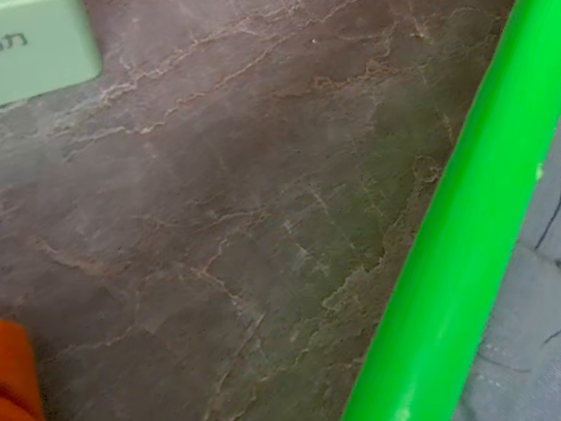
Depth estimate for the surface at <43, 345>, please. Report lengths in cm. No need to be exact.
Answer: 16 centimeters.
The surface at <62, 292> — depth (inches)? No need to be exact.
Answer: 7 inches.
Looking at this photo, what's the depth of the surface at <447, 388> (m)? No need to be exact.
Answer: 0.07 meters.
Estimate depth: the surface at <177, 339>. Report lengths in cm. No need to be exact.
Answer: 17 centimeters.
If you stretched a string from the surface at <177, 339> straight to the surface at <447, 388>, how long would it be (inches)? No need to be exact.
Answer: 4 inches.
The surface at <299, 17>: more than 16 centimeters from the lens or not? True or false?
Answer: True.
